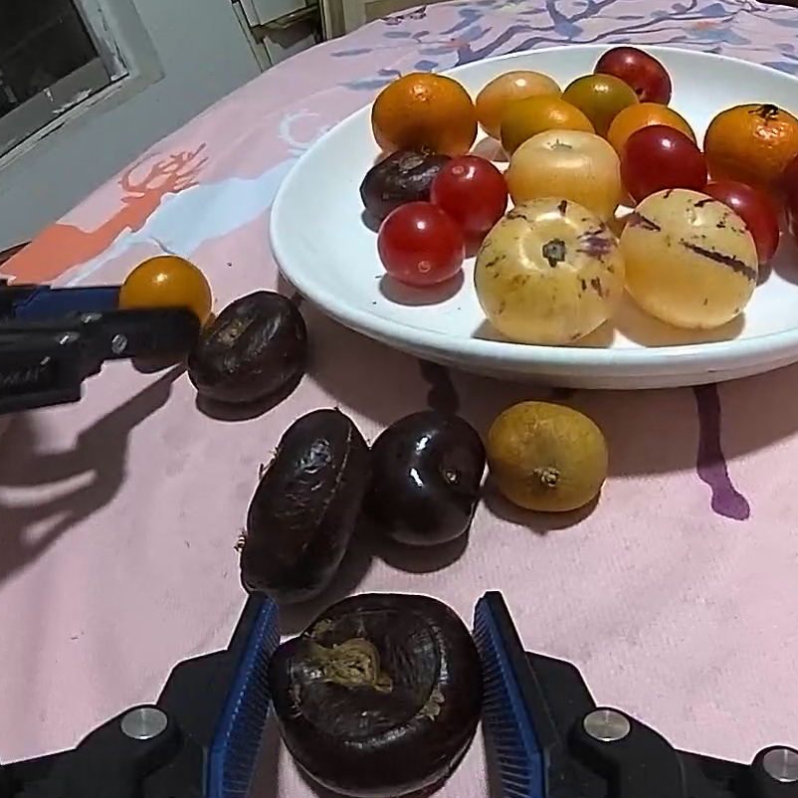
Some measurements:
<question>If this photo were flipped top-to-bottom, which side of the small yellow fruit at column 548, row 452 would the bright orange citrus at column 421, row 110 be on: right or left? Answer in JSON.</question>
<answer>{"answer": "left"}</answer>
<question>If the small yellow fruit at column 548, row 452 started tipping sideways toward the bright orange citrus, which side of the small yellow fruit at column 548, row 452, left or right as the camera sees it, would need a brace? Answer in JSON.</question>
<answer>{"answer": "left"}</answer>
